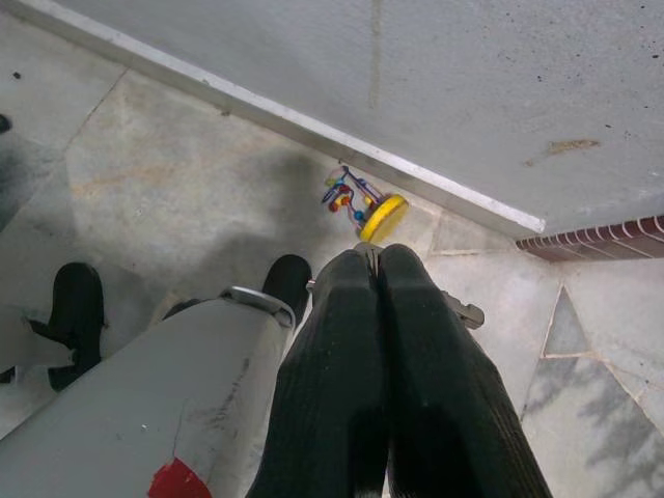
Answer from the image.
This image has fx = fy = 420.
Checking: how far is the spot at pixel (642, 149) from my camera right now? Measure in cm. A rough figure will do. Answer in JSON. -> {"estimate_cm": 34}
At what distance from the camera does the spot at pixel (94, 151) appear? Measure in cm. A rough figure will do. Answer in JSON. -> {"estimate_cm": 67}
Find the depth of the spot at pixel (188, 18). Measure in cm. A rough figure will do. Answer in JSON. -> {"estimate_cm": 45}
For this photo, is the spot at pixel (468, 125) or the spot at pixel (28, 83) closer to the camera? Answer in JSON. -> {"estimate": "spot at pixel (468, 125)"}
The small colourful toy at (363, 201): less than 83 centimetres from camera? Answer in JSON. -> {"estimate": true}
